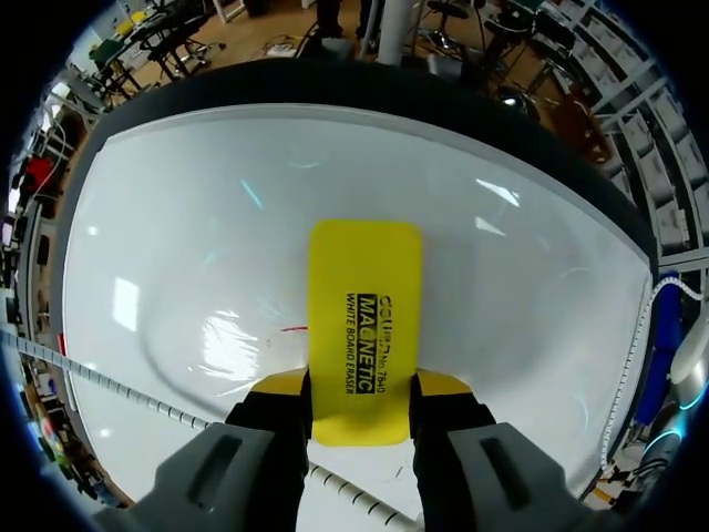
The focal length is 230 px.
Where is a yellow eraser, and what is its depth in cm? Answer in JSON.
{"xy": [366, 263], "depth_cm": 8.9}
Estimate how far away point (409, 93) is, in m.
0.141
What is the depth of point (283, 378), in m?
0.084
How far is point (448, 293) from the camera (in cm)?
12.6
